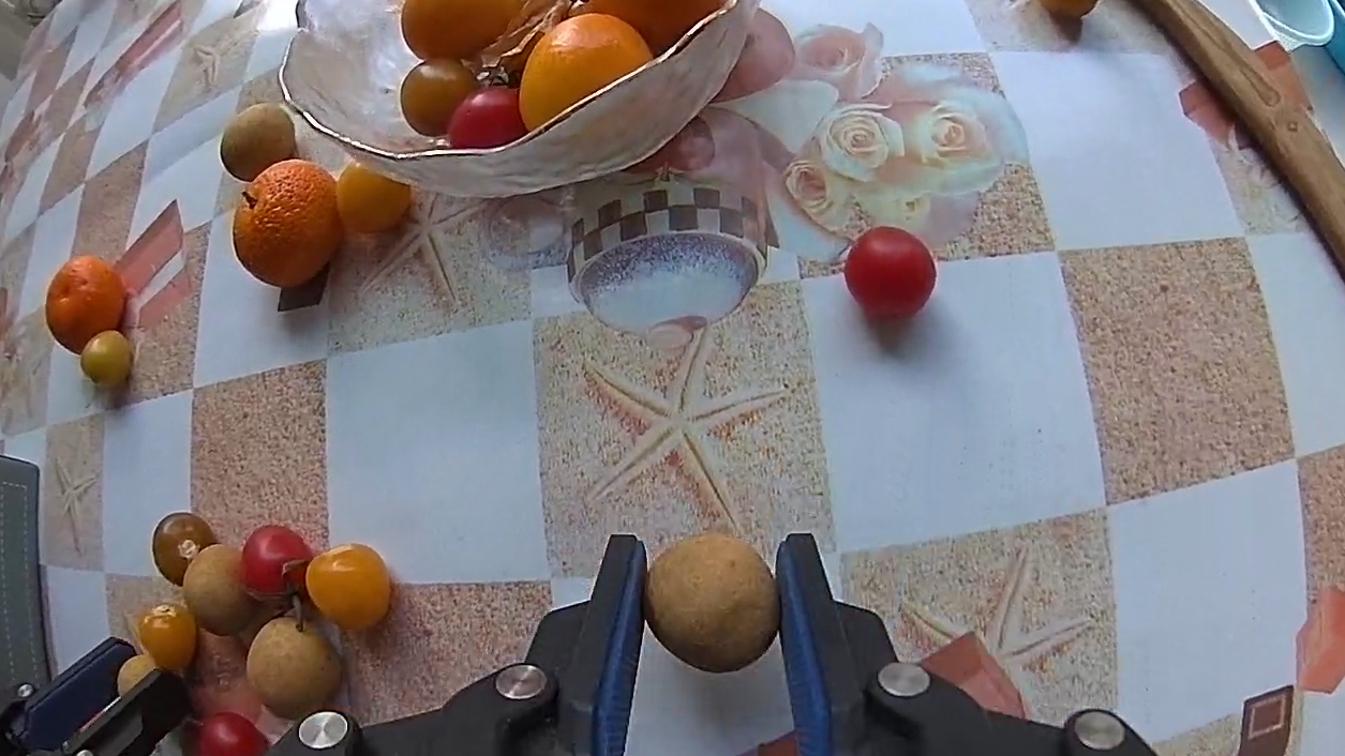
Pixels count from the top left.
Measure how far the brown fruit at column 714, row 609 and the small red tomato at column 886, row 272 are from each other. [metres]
0.078 m
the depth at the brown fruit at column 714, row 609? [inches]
4.1 in
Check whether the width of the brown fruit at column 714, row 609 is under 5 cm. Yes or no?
yes
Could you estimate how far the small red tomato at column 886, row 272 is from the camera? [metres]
0.135 m
